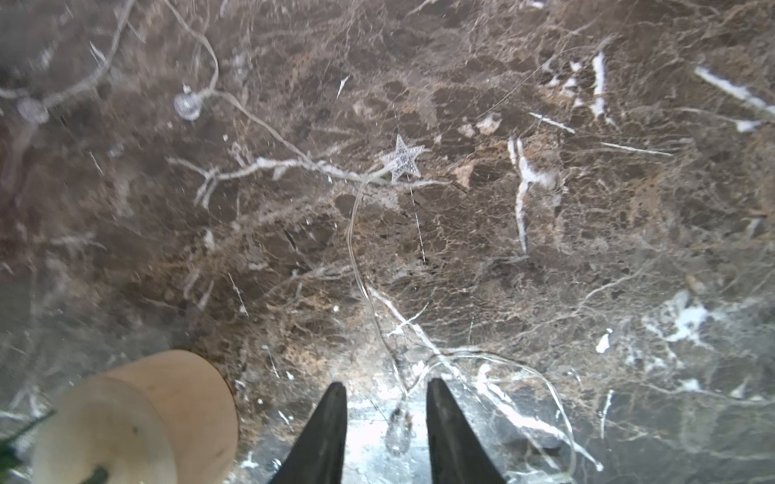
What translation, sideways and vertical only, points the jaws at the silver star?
0.8 cm to the right and 5.0 cm up to line up with the silver star.
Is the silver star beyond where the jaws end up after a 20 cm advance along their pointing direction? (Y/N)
N
